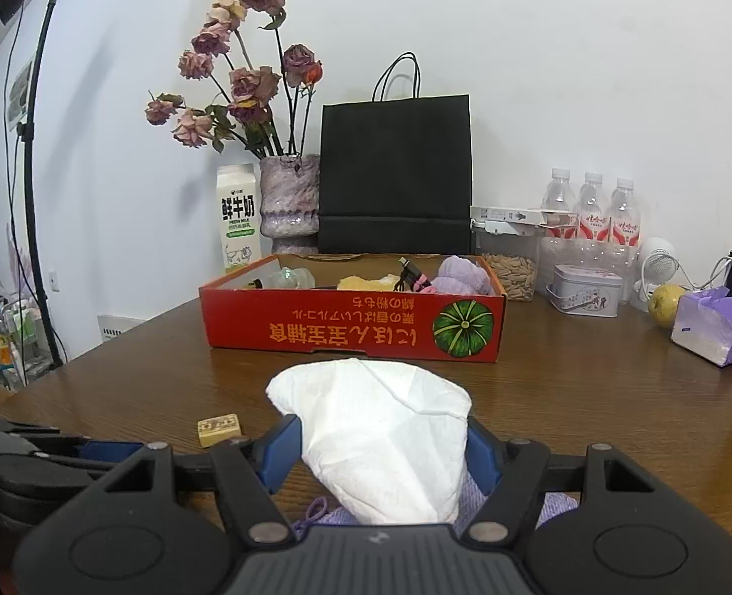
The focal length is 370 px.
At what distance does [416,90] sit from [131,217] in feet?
2.774

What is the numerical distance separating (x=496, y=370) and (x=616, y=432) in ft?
0.441

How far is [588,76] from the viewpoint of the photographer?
0.503 meters

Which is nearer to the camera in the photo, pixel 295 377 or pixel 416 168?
pixel 295 377

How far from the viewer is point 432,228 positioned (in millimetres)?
564

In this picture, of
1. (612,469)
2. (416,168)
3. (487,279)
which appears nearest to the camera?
(612,469)

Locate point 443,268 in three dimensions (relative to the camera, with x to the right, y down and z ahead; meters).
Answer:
(0.087, -0.034, 0.416)

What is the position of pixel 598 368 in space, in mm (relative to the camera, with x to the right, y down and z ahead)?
(243, 69, 331)

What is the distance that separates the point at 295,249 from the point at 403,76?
388 mm

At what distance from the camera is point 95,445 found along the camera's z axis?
0.550 feet

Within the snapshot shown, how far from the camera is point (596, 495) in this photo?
0.057 metres

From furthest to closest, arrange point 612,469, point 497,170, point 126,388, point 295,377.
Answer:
point 497,170, point 126,388, point 295,377, point 612,469

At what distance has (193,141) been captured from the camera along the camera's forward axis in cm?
53.9

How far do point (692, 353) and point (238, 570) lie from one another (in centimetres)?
54.0

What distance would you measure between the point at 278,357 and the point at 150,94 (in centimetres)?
91.8

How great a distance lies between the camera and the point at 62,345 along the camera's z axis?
1159mm

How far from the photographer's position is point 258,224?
64.8 centimetres

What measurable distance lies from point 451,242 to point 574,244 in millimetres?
217

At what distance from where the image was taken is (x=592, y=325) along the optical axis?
17.69 inches

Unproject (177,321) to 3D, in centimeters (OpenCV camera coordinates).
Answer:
(-28.4, 3.1, 51.0)

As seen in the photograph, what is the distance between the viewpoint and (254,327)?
387 millimetres

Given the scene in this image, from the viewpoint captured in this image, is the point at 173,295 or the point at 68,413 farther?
the point at 173,295

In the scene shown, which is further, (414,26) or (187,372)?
(414,26)
